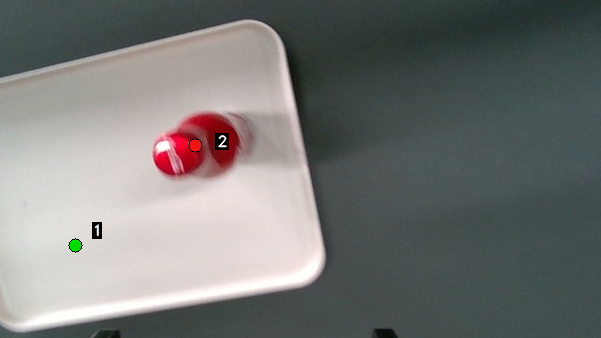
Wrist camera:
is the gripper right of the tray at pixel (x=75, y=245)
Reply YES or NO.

YES

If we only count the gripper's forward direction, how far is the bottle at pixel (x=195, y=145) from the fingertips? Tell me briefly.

154 mm.

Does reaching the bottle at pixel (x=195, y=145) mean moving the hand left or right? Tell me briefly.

From what I can see, left.

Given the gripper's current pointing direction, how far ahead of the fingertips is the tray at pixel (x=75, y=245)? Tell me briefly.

About 274 mm, forward only.

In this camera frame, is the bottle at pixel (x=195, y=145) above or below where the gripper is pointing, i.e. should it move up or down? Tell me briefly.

Up from the camera's view.

